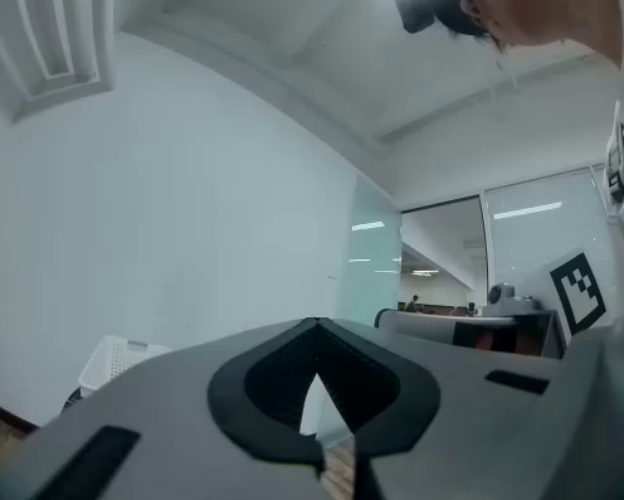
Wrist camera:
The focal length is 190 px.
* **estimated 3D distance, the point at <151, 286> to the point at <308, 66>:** 7.6 feet
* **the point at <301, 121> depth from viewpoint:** 5.0 feet
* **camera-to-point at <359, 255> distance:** 5.1 feet
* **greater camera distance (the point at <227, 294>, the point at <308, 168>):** The point at <308, 168>
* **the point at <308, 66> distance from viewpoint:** 4.7 feet
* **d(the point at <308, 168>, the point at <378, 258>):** 3.3 feet
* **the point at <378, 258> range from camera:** 5.6 feet
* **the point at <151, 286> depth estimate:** 2.5 feet
